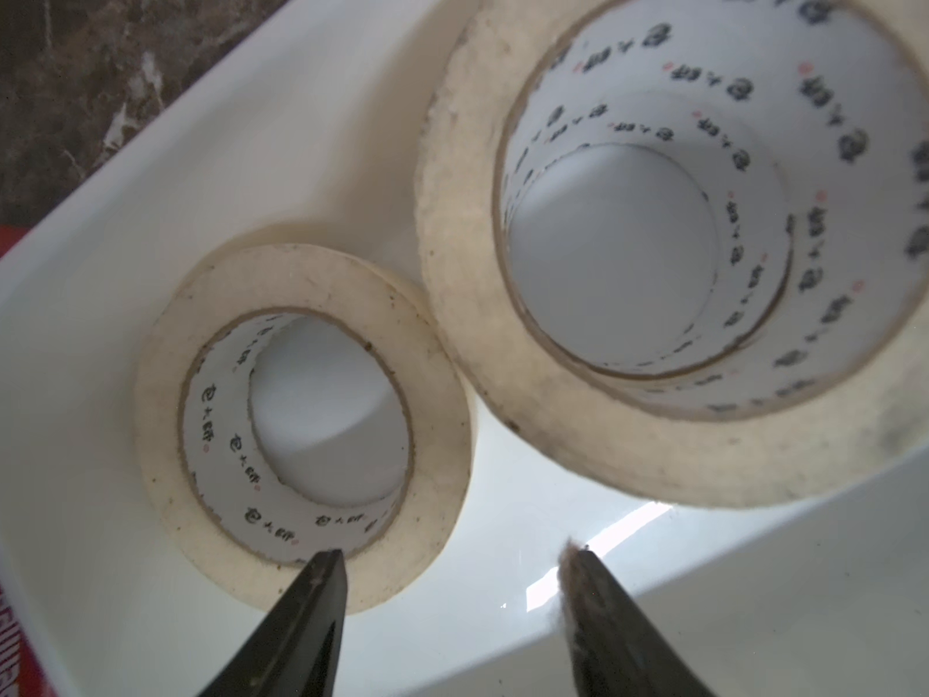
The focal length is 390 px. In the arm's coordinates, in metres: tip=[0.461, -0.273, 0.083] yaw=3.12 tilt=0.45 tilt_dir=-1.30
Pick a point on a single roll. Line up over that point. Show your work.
Single roll: at (440, 435)
Where the gripper would land: (465, 516)
Gap right in the picture ≈ -0.008 m
Gap up in the picture ≈ 0.024 m
Picture right, in the arm's axes = (cos(yaw), sin(yaw)) = (cos(3.12), sin(3.12)) = (-1.000, 0.022)
Picture up, in the arm's axes = (-sin(yaw), cos(yaw)) = (-0.022, -1.000)
Move = gap right · picture right + gap up · picture up = -0.008 · (-1.000, 0.022) + 0.024 · (-0.022, -1.000) = (0.007, -0.024) m
New position = tip + move = (0.461, -0.273) + (0.007, -0.024) = (0.468, -0.297) m
Distance to move = √(0.007² + (-0.024)²) = 0.025 m
Lined up before the move (within 0.02 m)? 0.025 ≥ 0.02, so no
